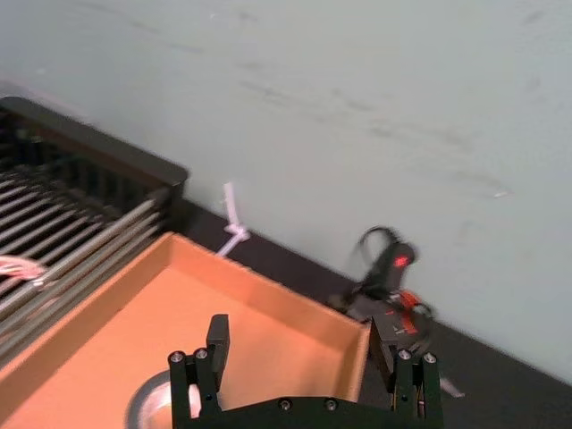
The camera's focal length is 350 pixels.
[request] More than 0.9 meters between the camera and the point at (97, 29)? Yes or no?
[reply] No.
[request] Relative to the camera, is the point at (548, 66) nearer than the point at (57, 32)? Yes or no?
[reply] Yes.
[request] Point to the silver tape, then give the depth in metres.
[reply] (147, 407), 0.232 meters
